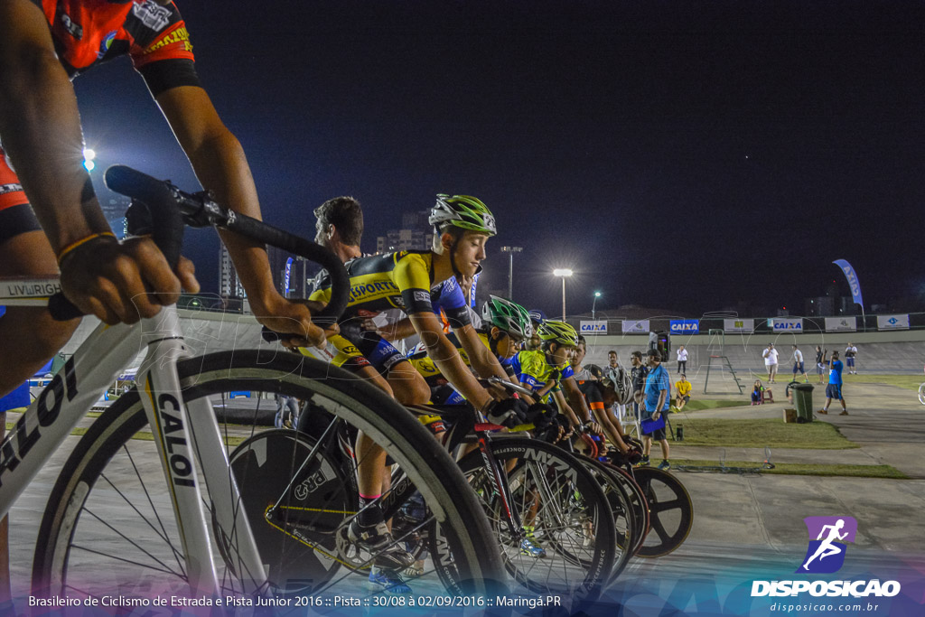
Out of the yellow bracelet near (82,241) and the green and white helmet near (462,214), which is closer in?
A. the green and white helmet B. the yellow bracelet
B.
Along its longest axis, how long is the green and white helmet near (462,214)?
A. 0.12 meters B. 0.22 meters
B.
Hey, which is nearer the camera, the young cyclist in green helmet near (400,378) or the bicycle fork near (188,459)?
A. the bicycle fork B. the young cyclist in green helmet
A.
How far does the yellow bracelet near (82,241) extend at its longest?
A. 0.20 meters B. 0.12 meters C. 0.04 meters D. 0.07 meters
D.
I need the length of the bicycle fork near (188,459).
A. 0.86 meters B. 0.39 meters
B.
